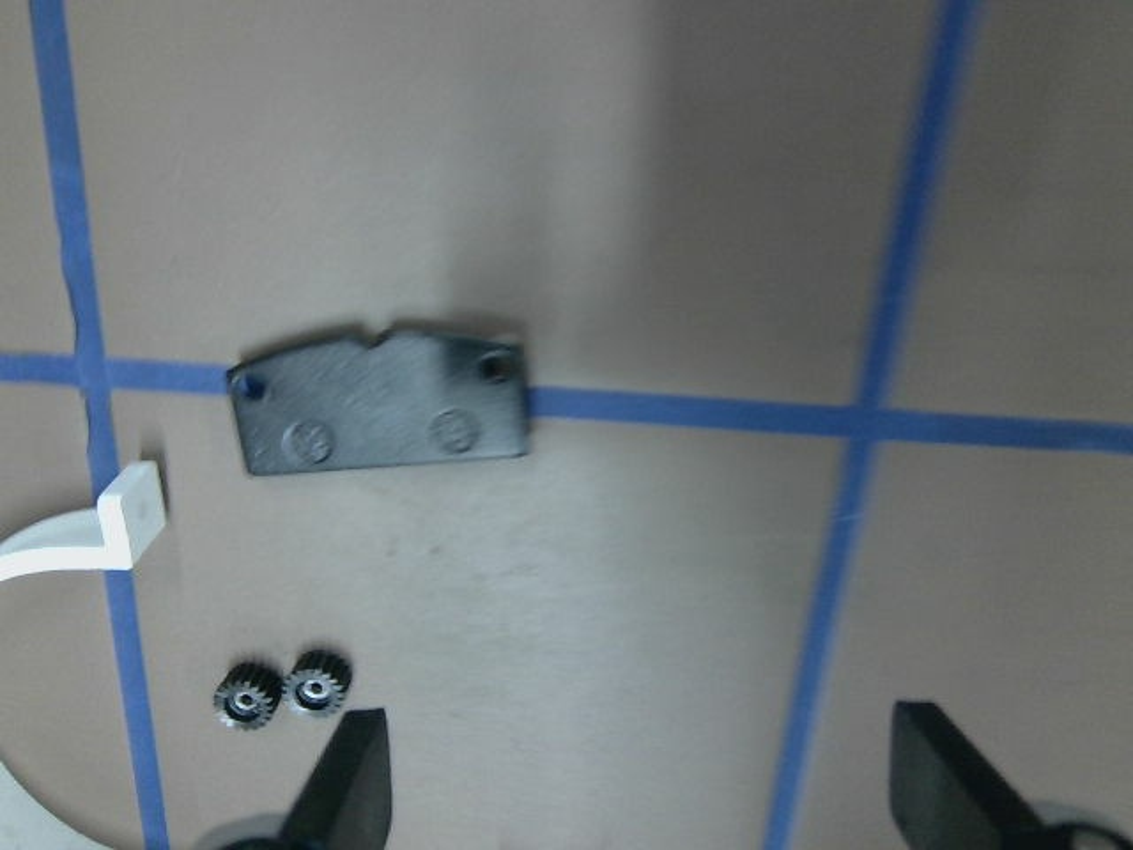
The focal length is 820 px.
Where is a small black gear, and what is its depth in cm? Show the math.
Pixel: (316, 686)
Endpoints: (288, 674), (346, 692)
Span in the image = √((346 − 288)² + (692 − 674)²) = 61 px
True span ≈ 2.1 cm
Depth = focal length × true span ÷ span in the image = 820 × 2.1 ÷ 61 = 28.2 cm
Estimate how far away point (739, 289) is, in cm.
24.4
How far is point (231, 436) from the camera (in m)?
0.264
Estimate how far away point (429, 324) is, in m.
0.250
